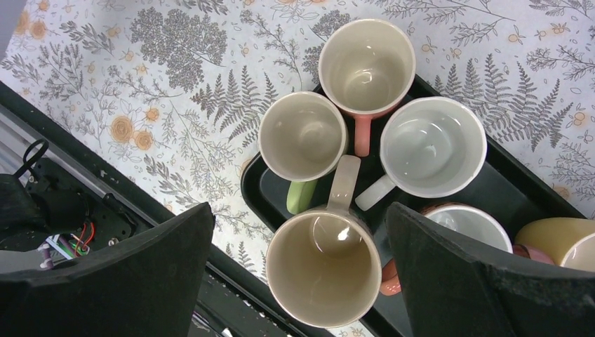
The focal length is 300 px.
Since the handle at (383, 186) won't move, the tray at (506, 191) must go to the left in the image to meet it.
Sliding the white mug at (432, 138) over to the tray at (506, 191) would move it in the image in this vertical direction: down.
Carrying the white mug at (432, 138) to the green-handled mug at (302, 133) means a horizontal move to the left in the frame.
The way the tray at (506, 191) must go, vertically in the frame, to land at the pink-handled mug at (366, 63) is up.
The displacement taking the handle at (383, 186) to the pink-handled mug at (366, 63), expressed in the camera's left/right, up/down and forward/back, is 0.3 cm to the left, 13.4 cm up and 5.5 cm forward.
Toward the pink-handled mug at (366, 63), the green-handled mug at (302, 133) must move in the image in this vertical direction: up.
